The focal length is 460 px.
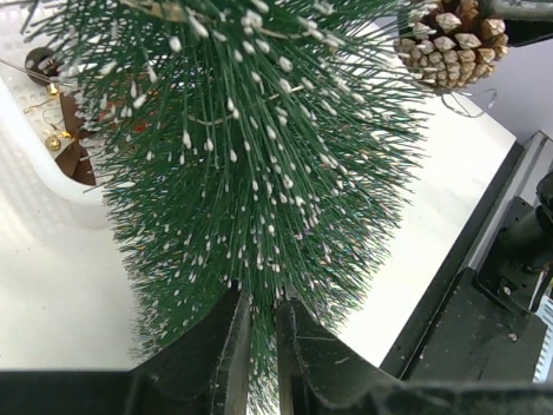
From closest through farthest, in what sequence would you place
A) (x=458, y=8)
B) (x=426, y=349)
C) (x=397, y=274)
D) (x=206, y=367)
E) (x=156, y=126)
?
(x=206, y=367) → (x=156, y=126) → (x=458, y=8) → (x=426, y=349) → (x=397, y=274)

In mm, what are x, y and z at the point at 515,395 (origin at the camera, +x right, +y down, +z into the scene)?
(17, 14, 33)

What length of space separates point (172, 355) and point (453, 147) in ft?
2.19

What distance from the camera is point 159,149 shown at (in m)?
0.14

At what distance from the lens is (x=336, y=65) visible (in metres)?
0.14

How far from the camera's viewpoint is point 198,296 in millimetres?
168

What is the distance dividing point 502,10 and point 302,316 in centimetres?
11.9

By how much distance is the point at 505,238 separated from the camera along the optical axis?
57.8cm

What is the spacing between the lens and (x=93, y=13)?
0.11 m

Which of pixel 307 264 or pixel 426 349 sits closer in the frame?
pixel 307 264

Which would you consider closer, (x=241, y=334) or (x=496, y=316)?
(x=241, y=334)

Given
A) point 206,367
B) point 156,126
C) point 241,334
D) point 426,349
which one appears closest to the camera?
point 206,367

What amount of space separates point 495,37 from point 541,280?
51.0cm

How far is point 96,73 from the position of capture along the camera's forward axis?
0.12 m

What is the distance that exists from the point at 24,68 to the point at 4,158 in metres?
0.10

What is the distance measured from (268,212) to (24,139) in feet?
0.77

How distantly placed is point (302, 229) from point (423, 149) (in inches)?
21.44

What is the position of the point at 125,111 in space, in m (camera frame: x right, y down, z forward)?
(-0.043, -0.027, 0.132)

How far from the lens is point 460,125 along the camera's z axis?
28.47 inches

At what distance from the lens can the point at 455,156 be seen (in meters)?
0.67

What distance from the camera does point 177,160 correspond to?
14.0cm

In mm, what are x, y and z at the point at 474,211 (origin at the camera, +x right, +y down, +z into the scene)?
(261, 6, 617)

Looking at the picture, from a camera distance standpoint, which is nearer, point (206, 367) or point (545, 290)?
point (206, 367)
